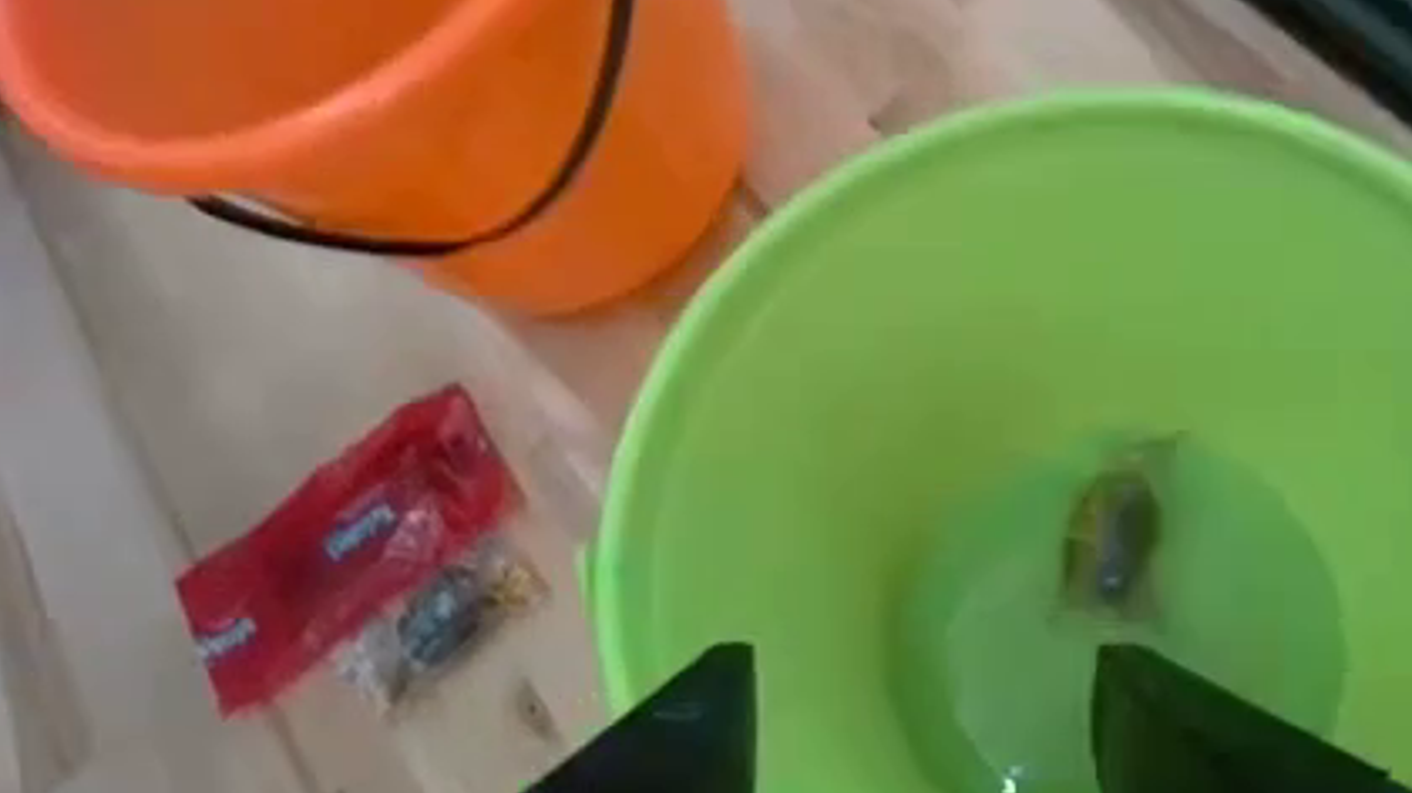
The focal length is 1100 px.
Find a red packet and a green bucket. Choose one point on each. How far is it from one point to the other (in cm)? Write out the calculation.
Red packet: at (408, 495), depth ≈ 33.1 cm
Green bucket: at (1104, 267), depth ≈ 20.7 cm
Offset in the image plane ≈ 18.6 cm
Depth offset = 33.1 - 20.7 = 12.4 cm
Straight-line distance = sqrt(offset in the image plane^2 + depth offset^2) = sqrt(18.6^2 + 12.4^2) = 22.4 cm
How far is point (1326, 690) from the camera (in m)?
0.245
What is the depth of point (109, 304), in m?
0.396
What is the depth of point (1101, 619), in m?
0.262
